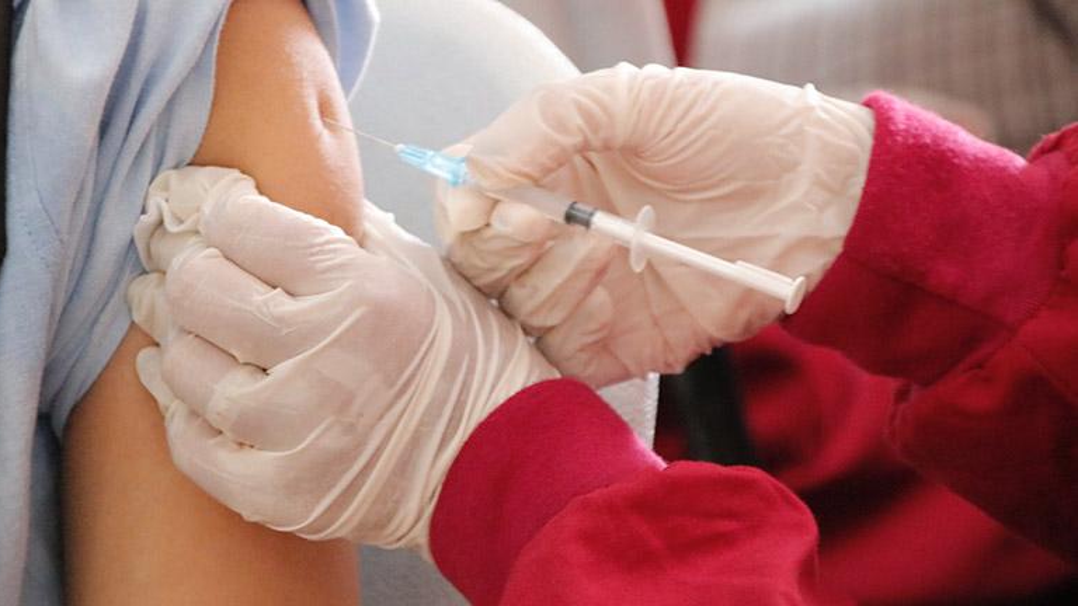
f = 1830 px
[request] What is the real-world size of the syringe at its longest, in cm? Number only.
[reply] 13.2
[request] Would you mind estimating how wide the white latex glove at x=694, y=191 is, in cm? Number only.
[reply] 8.4
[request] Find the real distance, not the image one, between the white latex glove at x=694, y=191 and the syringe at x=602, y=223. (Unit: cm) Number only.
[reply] 5.6
